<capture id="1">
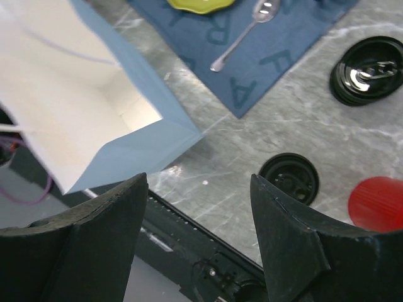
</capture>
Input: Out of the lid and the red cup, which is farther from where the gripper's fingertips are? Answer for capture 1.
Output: The red cup.
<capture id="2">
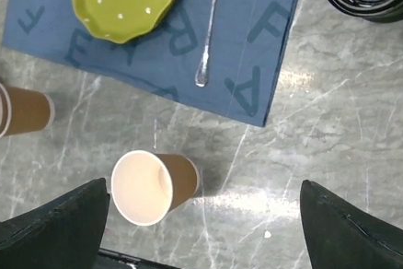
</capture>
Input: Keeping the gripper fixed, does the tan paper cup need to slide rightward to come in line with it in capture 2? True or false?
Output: True.
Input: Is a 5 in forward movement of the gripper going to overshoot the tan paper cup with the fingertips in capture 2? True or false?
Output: False.
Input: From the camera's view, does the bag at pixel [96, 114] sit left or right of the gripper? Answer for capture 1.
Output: Left.
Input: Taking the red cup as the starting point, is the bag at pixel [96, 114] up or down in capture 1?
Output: Up.
